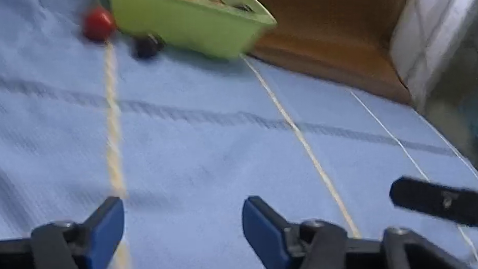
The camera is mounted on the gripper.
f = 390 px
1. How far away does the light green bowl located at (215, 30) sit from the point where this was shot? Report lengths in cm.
Roughly 35.8 cm.
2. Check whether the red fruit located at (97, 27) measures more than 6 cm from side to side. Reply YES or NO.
NO
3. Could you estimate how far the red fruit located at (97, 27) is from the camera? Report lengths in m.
Estimated at 0.315 m.
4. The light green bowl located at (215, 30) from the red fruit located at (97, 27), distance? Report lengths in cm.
My estimate is 11.2 cm.
